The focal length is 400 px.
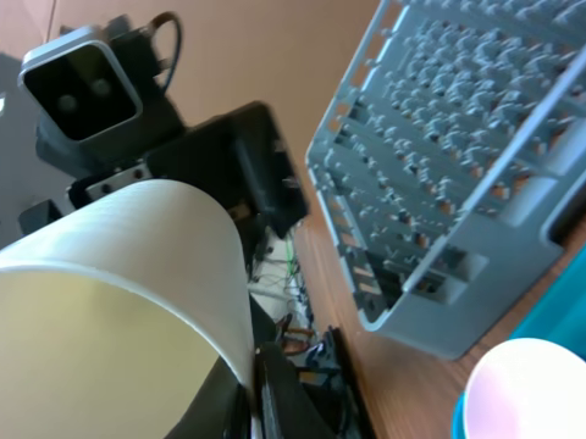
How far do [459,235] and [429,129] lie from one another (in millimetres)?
273

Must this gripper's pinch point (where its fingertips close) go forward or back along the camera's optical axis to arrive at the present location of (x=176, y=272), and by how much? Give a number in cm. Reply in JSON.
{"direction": "back", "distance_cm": 2.2}

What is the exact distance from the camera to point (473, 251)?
0.367 m

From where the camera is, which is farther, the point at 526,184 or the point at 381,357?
the point at 381,357

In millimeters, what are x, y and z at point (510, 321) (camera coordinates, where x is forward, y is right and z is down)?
(395, 204, 96)

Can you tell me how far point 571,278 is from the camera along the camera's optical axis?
0.347 m

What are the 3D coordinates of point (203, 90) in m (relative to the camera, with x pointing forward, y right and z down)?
(0.816, -0.189, -0.271)

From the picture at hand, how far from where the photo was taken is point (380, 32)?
733mm

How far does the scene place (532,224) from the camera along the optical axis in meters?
0.356

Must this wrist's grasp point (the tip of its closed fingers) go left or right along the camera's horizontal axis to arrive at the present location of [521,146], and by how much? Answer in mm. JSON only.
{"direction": "right", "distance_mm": 185}

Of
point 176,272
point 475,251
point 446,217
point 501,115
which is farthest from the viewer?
point 446,217

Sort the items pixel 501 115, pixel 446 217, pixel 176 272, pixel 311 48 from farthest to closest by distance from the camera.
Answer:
pixel 311 48, pixel 446 217, pixel 501 115, pixel 176 272

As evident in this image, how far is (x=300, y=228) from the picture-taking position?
99.1cm

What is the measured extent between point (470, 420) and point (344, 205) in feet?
1.193

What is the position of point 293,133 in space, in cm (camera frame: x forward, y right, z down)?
(89.0, -0.1, -19.2)

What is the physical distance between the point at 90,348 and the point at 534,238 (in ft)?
1.201

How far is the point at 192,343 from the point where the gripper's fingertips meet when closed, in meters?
0.033

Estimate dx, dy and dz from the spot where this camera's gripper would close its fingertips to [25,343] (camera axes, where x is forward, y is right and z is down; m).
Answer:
(0.002, -0.059, -0.002)

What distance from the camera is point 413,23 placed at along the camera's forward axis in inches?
27.13

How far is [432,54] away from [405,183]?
22.5cm

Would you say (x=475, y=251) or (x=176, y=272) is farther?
(x=475, y=251)

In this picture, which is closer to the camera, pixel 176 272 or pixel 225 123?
pixel 176 272

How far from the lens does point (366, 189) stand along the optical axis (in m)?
0.644

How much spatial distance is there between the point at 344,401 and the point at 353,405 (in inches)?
0.68

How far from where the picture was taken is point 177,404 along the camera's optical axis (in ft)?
0.368

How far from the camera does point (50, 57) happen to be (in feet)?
0.540

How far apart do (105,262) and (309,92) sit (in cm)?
84.2
